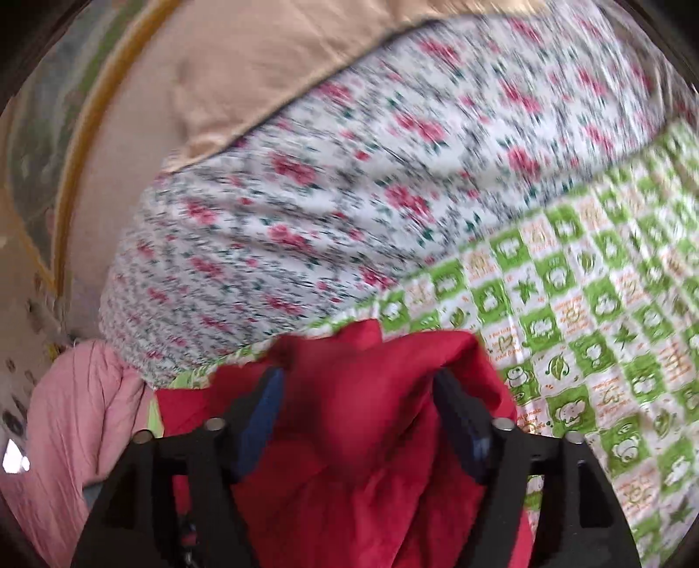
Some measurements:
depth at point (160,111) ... 374 mm
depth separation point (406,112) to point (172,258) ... 101 mm
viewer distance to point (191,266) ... 347 mm
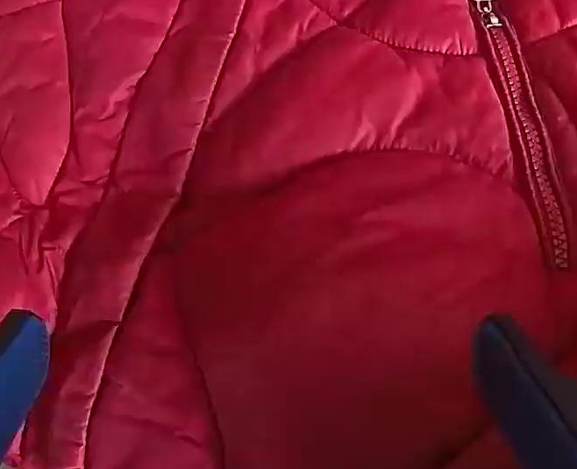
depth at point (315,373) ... 172 mm
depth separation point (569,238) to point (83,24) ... 76 mm
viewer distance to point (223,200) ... 222 mm
